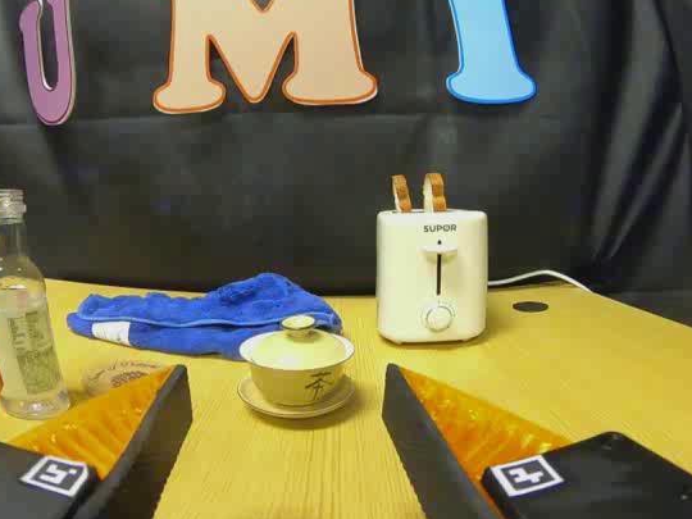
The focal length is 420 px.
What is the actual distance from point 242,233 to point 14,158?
535 millimetres

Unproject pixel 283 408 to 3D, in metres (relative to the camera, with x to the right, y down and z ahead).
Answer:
(-0.045, 0.136, 0.303)

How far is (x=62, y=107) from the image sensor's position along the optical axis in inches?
21.59

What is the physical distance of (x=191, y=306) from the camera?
20.28 inches

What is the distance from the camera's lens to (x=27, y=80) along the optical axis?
1.856ft

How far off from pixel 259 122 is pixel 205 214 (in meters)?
0.202

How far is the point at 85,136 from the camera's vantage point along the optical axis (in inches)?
23.55

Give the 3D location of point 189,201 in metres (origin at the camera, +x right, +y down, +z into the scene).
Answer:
(-0.268, -0.108, 0.652)

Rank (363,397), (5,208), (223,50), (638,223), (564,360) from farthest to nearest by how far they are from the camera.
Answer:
(638,223)
(223,50)
(564,360)
(363,397)
(5,208)

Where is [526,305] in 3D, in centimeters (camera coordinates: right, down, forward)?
(28.4, 9.1, 59.6)

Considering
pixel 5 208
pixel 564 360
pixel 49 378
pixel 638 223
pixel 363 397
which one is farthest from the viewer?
pixel 638 223

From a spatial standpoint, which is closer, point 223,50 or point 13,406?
point 13,406

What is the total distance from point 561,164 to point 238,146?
56.3 cm

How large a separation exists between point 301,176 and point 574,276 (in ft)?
1.806

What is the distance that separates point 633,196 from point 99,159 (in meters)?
1.021

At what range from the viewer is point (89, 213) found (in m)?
0.657

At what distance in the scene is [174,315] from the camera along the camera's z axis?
0.466 m

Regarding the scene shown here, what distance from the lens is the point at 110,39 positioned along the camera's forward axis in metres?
0.550

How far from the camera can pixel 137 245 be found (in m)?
0.684

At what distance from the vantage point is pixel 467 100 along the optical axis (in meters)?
0.609

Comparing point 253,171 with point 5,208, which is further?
point 253,171

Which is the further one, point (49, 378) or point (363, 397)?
point (363, 397)

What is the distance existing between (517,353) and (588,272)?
392 mm
